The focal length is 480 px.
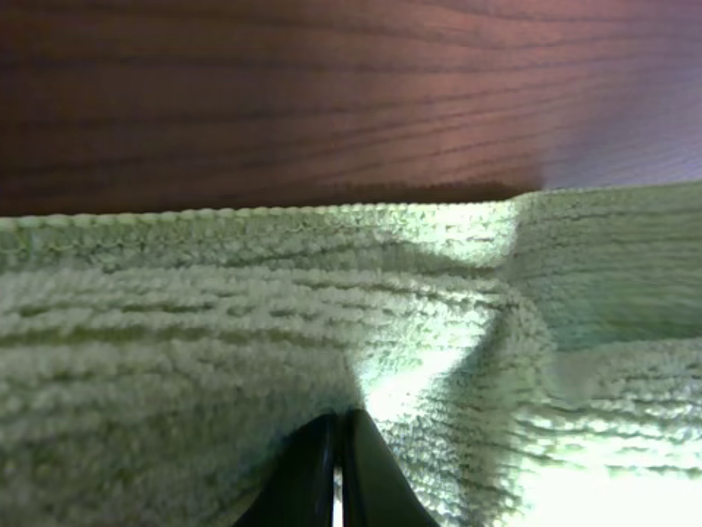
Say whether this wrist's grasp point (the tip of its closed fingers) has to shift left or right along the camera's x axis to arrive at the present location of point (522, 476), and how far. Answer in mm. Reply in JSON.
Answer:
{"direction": "right", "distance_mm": 41}

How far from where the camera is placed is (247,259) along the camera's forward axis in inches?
2.91

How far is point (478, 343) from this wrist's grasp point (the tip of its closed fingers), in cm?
3.9

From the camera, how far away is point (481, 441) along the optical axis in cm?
10.4

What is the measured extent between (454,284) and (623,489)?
0.053 m

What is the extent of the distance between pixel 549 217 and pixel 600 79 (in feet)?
0.157

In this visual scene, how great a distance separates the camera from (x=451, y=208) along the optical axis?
10.4 centimetres

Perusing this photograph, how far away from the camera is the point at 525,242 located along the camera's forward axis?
0.405 ft

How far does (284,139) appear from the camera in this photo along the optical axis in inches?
2.97

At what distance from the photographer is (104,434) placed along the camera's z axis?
0.060m

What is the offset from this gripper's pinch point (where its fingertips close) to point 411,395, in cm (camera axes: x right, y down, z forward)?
(1.7, -0.6, 0.6)

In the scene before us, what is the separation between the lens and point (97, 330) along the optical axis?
0.059 meters

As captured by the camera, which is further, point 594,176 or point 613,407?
point 594,176

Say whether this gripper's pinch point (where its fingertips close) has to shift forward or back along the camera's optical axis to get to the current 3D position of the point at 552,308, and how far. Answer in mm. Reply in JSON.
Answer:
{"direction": "forward", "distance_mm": 28}

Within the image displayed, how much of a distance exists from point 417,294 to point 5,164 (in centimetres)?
7.1

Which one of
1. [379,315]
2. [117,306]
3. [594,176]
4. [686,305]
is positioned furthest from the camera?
[594,176]

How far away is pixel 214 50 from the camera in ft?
0.210

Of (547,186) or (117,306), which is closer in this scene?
(117,306)

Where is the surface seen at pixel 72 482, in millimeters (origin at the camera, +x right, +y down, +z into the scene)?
(-36, 28, 59)

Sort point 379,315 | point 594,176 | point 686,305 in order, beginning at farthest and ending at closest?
1. point 594,176
2. point 686,305
3. point 379,315

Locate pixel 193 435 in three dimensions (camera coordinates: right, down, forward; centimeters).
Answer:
(-2.3, 2.5, 6.8)

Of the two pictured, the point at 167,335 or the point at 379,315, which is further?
the point at 379,315

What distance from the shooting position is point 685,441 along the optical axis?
0.319 ft

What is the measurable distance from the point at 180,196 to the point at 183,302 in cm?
1.5

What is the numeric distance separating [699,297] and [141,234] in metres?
0.126

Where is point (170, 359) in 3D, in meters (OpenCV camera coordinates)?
(-0.025, 0.013, 0.065)
